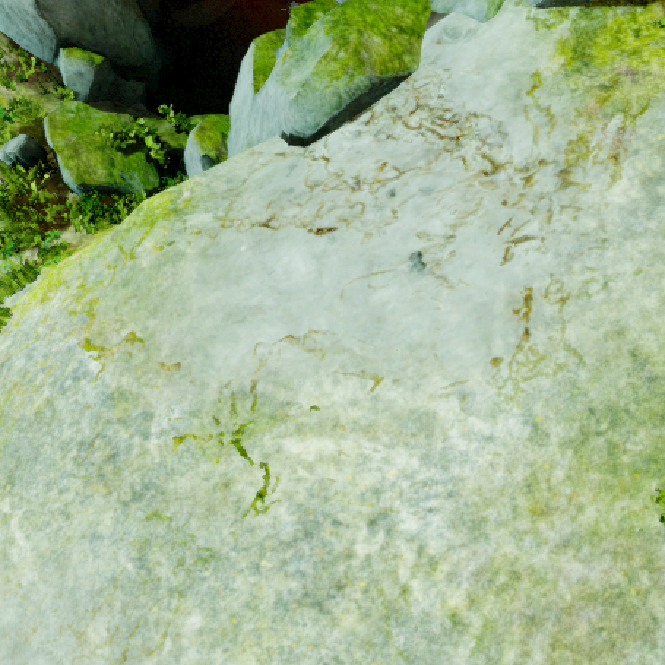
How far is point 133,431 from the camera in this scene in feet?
20.7

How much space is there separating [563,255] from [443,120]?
240cm

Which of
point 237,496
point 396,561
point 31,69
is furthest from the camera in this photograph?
point 31,69

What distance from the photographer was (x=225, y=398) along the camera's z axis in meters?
5.99

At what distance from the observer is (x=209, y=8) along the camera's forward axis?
14.0 metres

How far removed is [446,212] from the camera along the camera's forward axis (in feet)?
19.1

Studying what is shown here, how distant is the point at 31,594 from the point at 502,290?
22.9 feet

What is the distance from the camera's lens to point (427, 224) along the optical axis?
230 inches

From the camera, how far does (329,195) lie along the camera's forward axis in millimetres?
6367

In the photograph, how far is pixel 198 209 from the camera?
694cm

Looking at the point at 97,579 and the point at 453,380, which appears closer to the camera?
the point at 453,380

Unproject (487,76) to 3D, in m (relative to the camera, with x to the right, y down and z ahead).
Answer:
(2.06, -3.40, 6.03)

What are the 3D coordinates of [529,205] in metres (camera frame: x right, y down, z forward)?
(2.37, -1.54, 5.51)

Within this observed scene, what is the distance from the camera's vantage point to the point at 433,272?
563cm

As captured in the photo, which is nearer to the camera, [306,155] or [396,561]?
[396,561]

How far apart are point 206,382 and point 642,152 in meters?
5.97

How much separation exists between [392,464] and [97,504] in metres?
3.83

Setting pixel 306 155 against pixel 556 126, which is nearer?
pixel 556 126

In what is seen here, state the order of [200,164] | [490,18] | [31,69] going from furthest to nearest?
[31,69], [200,164], [490,18]

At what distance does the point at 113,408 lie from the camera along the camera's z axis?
261 inches

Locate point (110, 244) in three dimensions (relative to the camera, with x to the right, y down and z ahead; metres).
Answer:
(-3.67, -1.47, 7.76)

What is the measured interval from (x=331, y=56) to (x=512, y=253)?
357 cm

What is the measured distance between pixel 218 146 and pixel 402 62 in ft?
14.4
